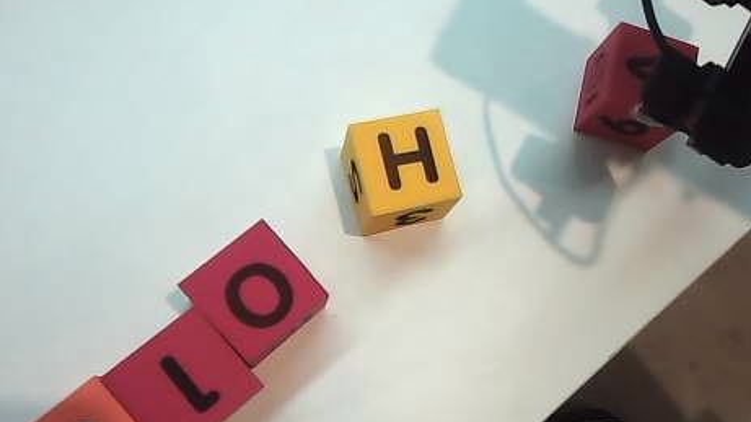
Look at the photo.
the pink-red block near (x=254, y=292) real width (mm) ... 50
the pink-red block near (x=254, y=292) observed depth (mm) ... 357
